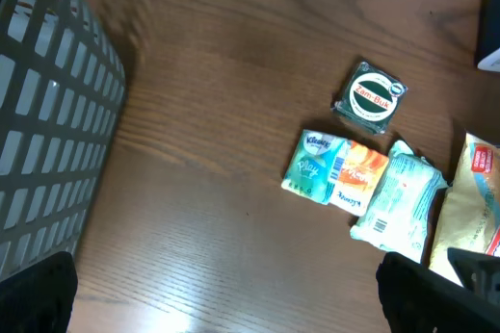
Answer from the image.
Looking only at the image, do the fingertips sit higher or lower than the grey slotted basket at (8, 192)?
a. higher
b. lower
b
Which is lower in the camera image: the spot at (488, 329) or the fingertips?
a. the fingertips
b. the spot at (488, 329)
b
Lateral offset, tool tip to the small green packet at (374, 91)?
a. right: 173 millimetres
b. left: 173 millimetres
a
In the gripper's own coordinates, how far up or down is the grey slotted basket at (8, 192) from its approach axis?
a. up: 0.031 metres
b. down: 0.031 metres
b
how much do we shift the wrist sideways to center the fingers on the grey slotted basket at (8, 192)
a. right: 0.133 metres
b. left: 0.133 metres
b
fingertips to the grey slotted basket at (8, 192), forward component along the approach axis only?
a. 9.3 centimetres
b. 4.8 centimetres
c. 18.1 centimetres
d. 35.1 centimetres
a
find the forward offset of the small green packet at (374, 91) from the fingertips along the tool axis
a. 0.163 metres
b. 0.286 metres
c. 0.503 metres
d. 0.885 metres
b
